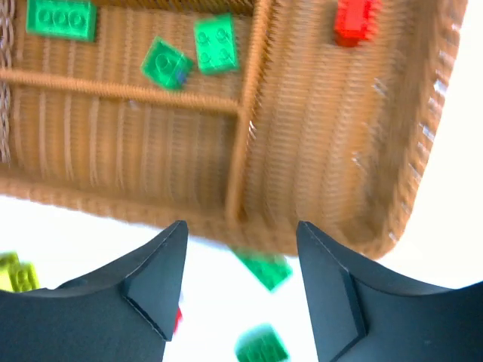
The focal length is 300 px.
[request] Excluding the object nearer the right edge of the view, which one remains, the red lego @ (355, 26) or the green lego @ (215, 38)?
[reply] The green lego
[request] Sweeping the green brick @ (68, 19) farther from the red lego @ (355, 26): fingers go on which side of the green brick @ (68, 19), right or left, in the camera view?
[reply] Right
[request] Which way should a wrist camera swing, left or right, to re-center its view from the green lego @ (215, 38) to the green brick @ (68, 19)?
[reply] Left
